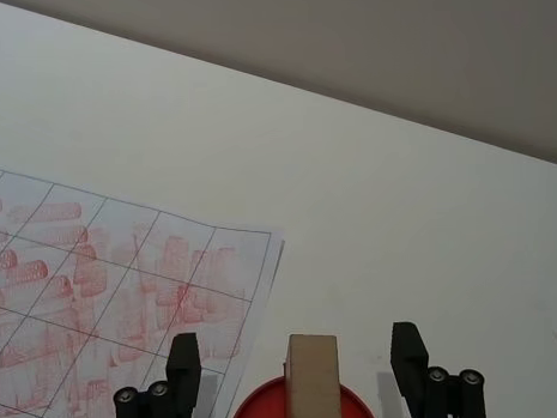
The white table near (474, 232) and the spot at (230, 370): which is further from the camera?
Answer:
The white table near (474, 232) is deeper.
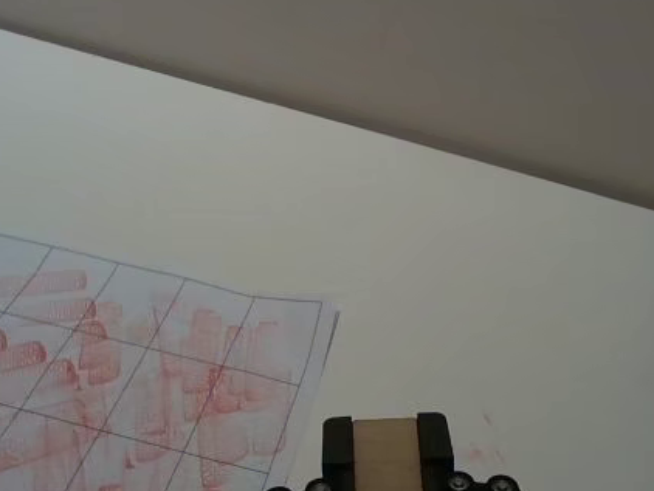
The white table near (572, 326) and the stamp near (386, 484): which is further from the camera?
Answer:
The white table is deeper.
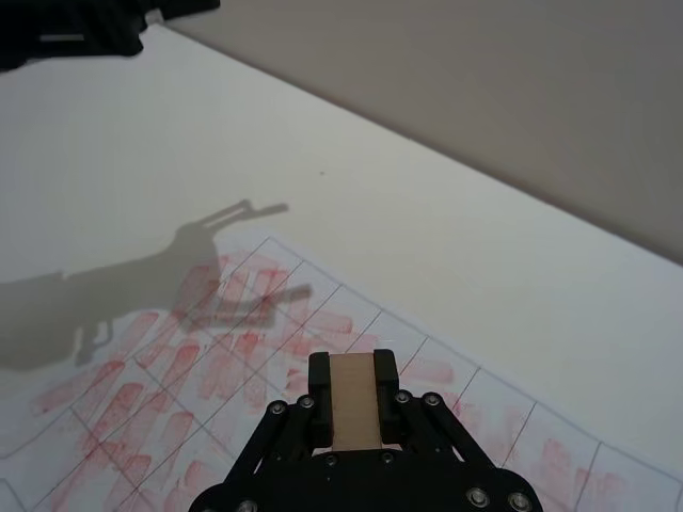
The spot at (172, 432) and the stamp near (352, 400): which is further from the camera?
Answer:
The spot at (172, 432) is deeper.
